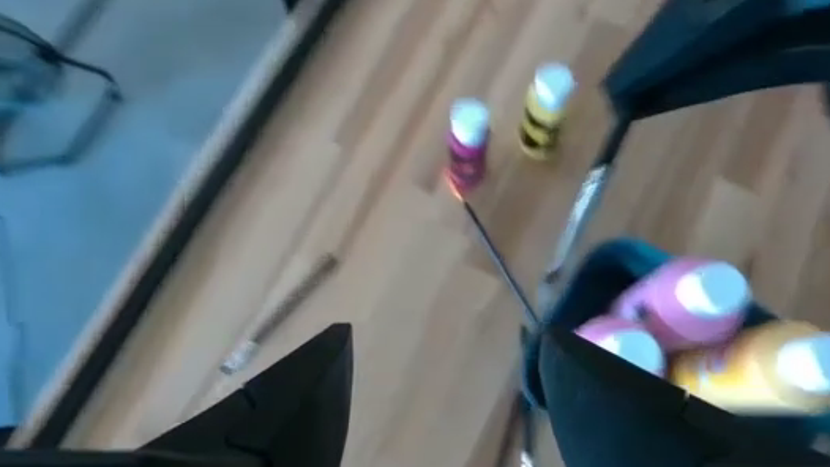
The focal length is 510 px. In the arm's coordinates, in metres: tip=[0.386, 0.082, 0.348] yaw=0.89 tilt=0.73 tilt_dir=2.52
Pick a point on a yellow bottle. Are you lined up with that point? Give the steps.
Yellow bottle: at (786, 369)
Going straight down, the gripper lands at: (440, 441)
Gap right in the picture: about 0.186 m
Gap up in the picture: about 0.026 m
Picture right, in the arm's axes = (cos(yaw), sin(yaw)) = (cos(0.89), sin(0.89)) = (0.629, 0.777)
Picture up, in the arm's axes = (-sin(yaw), cos(yaw)) = (-0.777, 0.629)
Move = gap right * picture right + gap up * picture up = 0.186 * (0.629, 0.777) + 0.026 * (-0.777, 0.629) = (0.097, 0.161) m
Goal = tip + move = (0.386, 0.082) + (0.097, 0.161) = (0.483, 0.243) m
Length of the move = sqrt(0.097^2 + 0.161^2) = 0.188 m
Lined up (within 0.02 m)? 0.188 >= 0.02, so no
